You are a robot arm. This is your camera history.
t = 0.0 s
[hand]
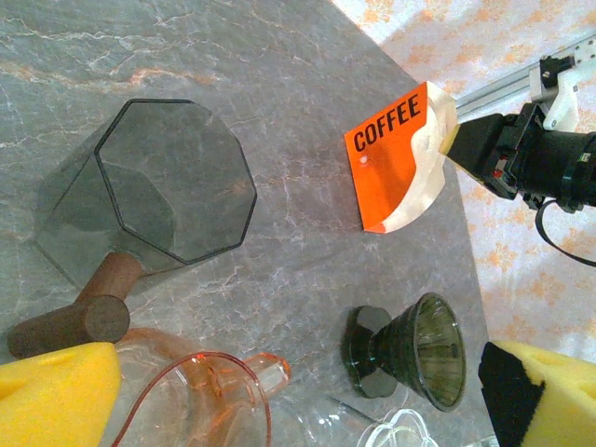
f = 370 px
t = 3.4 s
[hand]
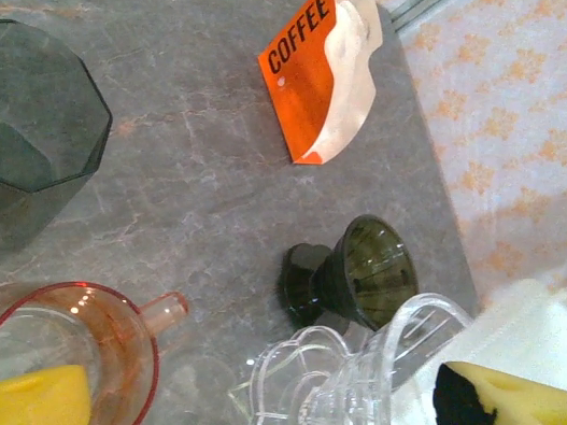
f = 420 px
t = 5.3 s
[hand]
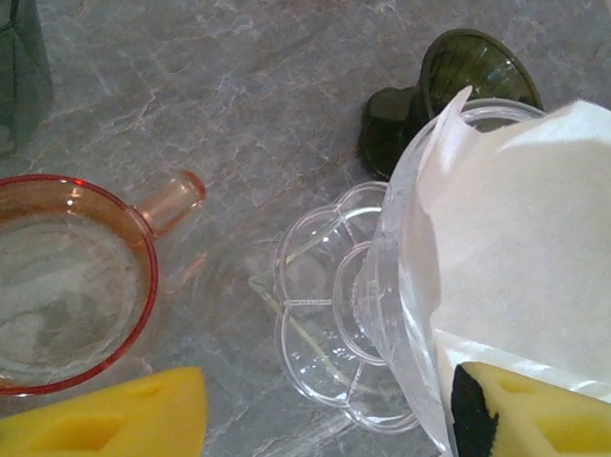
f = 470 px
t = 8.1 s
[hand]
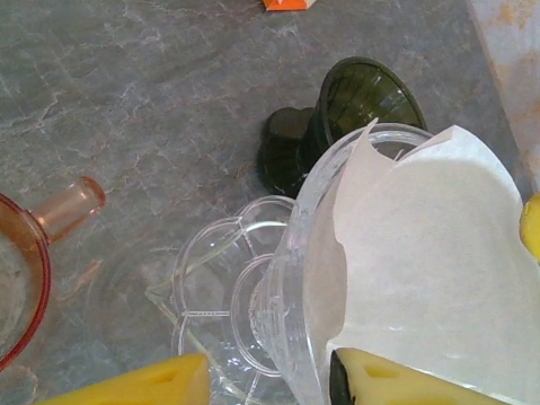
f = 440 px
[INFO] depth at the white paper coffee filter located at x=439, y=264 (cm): 14.7
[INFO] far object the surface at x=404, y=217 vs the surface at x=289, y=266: surface at x=404, y=217
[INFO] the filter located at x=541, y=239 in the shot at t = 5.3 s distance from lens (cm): 12.8
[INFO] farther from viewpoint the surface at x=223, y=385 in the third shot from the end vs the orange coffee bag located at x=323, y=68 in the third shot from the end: orange coffee bag located at x=323, y=68 in the third shot from the end
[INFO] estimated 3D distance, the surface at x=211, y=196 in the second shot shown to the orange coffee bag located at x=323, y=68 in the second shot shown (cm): 15.9
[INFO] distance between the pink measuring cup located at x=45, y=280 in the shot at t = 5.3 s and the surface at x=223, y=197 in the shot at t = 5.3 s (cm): 10.4
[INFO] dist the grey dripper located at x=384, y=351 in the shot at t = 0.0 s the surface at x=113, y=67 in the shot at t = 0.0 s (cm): 33.2
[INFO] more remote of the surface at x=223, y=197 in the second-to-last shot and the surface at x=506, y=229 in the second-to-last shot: surface at x=223, y=197 in the second-to-last shot
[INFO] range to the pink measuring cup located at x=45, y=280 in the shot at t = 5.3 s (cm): 23.7
